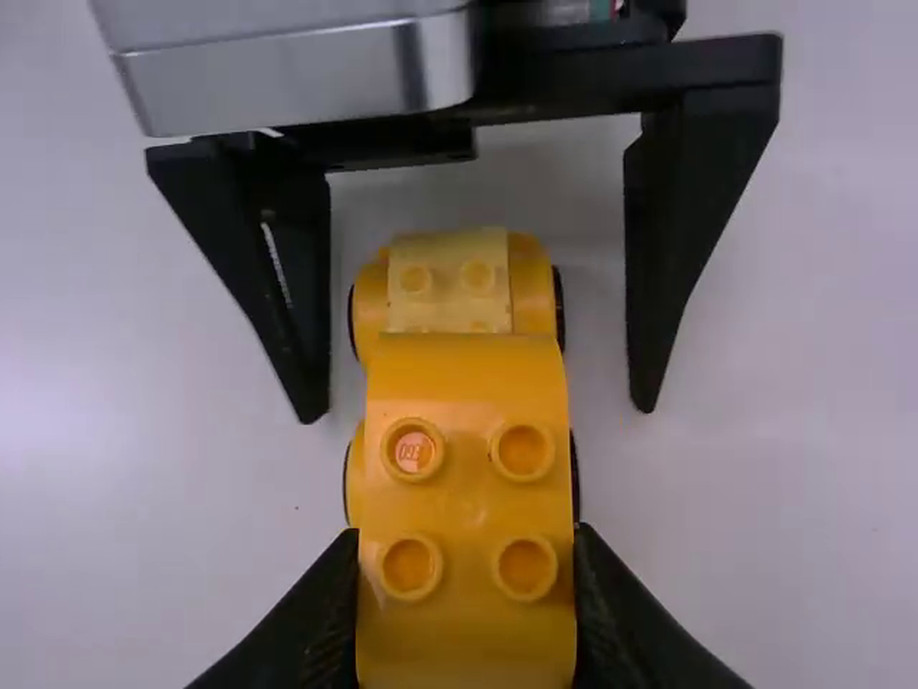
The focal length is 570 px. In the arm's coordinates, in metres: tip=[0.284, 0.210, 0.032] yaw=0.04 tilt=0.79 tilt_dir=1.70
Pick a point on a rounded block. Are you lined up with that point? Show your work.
Rounded block: at (466, 487)
Spot straight below the gripper: (464, 557)
Error right in the picture ≈ 0.002 m
Error up in the picture ≈ 0.010 m
Picture right, in the arm's axes = (cos(yaw), sin(yaw)) = (cos(0.04), sin(0.04)) = (0.999, 0.040)
Picture up, in the arm's axes = (-sin(yaw), cos(yaw)) = (-0.040, 0.999)
Move = error right × picture right + error up × picture up = 0.002 × (0.999, 0.040) + 0.010 × (-0.040, 0.999) = (0.002, 0.010) m
Goal = tip + move = (0.284, 0.210) + (0.002, 0.010) = (0.286, 0.220) m
Length of the move = √(0.002² + 0.010²) = 0.010 m
Lined up (within 0.02 m)? 0.010 < 0.02, so yes
